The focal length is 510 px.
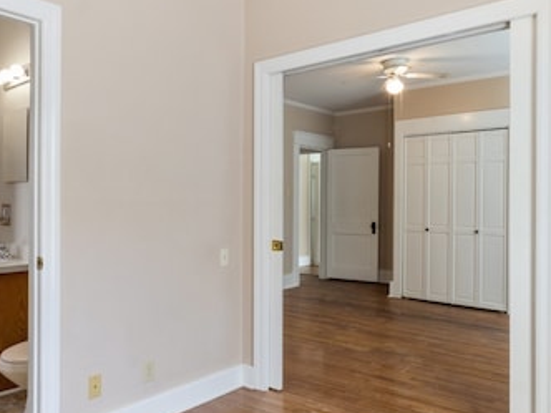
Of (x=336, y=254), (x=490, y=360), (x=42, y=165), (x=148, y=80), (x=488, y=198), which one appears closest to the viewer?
(x=42, y=165)

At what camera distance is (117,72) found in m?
2.51

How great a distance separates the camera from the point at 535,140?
234 centimetres

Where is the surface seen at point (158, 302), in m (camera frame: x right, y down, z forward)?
(-0.66, 0.54, 2.77)

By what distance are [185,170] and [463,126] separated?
4.28m

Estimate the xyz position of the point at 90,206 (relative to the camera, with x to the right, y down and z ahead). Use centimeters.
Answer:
(-91, 0, 238)

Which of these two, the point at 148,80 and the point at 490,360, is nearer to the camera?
the point at 148,80

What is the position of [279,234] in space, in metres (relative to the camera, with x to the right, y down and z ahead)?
(0.01, 0.18, 3.30)

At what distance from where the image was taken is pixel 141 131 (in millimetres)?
2643

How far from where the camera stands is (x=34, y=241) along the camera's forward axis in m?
2.18

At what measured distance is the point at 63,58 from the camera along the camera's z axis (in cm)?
226

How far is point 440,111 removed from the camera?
639 centimetres

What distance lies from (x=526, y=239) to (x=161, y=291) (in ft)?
5.91

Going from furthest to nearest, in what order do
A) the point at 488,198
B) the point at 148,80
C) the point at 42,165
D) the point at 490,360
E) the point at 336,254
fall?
1. the point at 336,254
2. the point at 488,198
3. the point at 490,360
4. the point at 148,80
5. the point at 42,165

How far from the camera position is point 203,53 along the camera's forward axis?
304 centimetres

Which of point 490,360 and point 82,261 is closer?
point 82,261

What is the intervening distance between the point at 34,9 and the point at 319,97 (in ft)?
17.1

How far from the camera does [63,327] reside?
2.26 meters

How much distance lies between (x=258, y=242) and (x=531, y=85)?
169 centimetres

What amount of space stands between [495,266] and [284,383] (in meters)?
3.55

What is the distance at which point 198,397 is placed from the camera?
300cm

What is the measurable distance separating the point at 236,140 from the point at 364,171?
4.82 m

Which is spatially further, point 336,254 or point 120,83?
point 336,254
